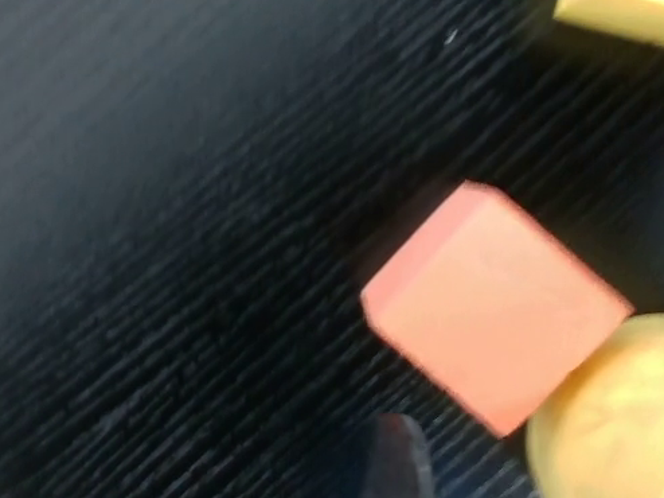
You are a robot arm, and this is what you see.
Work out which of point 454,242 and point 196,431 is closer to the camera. In the depth comparison of point 454,242 and point 196,431, the closer one is point 454,242.
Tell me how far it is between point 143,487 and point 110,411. Point 143,487 and point 110,411 sit about 2.1 cm from each other.
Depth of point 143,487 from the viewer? Point 143,487 appears at a camera distance of 20.7 cm.
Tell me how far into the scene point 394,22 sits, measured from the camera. Point 394,22 sits 20.4 cm from the camera.
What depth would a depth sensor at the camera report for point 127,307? The estimated depth of point 127,307 from the camera is 20.6 cm.
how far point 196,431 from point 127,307 The straight-line distance between point 196,431 and point 127,307 is 3.6 cm.
